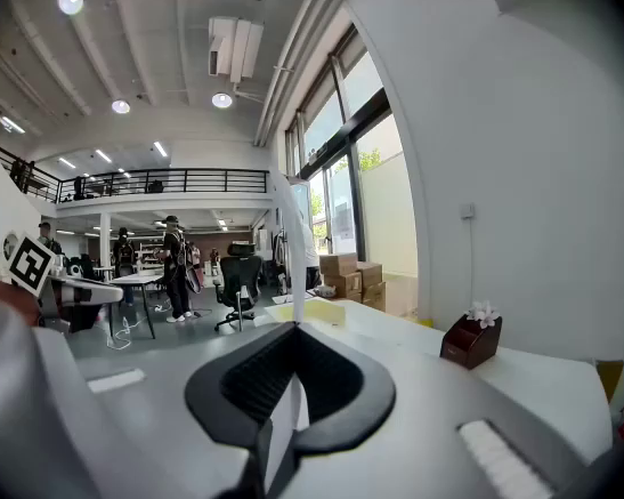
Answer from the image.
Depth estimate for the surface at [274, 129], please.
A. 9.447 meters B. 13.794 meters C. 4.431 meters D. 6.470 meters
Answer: C
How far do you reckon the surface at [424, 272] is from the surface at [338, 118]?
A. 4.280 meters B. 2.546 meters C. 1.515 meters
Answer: B
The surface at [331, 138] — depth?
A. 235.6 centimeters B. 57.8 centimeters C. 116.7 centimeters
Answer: A
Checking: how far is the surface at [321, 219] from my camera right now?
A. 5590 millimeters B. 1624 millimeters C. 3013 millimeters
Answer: C
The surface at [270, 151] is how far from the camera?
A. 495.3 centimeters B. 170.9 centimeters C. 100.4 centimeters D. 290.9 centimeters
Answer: A
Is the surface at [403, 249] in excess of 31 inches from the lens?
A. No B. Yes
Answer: B
